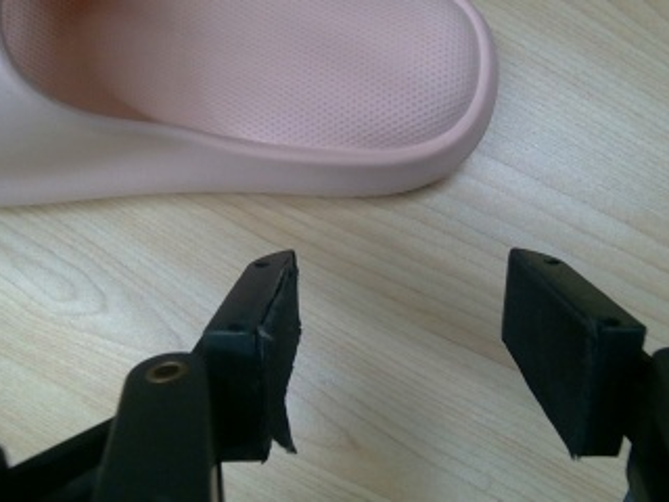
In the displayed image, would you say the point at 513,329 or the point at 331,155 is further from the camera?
the point at 331,155

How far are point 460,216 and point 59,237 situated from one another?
0.166 meters

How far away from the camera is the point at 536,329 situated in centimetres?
8.8

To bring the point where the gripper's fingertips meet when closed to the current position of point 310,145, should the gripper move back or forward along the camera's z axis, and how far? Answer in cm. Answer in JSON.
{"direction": "forward", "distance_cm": 5.2}

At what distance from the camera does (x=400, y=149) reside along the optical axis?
0.162 metres

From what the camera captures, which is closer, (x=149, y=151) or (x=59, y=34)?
(x=149, y=151)

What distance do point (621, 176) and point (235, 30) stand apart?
0.165m

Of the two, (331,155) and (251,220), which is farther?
(251,220)

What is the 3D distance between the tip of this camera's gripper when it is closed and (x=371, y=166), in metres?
0.065

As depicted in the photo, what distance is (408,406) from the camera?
177mm

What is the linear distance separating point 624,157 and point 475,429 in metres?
0.127

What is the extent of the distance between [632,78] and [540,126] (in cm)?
4.6

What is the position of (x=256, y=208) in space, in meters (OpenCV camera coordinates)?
(-0.032, -0.018, 0.190)

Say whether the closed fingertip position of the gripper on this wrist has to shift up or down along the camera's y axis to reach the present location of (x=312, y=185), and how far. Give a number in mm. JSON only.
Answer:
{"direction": "up", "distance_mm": 31}

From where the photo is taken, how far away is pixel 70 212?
19.6 centimetres

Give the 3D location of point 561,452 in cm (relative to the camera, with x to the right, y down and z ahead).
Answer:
(8.9, 7.9, 17.1)

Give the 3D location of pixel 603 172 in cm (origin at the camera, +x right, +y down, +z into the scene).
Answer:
(11.2, -3.3, 18.1)

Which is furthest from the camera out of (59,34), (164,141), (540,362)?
(59,34)

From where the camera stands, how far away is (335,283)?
18.4 centimetres

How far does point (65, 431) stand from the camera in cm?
18.7

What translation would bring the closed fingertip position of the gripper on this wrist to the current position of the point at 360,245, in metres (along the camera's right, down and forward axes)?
(-0.006, -0.009, 0.074)

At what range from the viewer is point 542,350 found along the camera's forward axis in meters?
0.085

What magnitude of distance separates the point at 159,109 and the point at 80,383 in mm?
113

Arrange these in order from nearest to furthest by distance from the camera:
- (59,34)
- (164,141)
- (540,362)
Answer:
(540,362) → (164,141) → (59,34)

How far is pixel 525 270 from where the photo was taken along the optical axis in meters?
0.092

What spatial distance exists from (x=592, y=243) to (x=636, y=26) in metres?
0.098

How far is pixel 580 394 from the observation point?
2.81 inches
